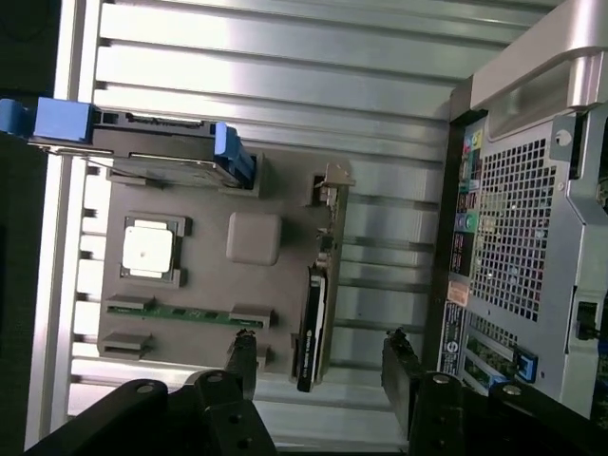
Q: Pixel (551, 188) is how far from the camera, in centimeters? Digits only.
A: 21.6
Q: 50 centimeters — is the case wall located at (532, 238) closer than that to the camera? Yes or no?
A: Yes.
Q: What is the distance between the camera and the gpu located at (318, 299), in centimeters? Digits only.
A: 27.4
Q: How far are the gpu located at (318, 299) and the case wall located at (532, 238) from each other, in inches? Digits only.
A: 5.7
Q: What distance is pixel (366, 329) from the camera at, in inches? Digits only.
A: 14.1
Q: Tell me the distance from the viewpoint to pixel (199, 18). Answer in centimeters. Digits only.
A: 34.8
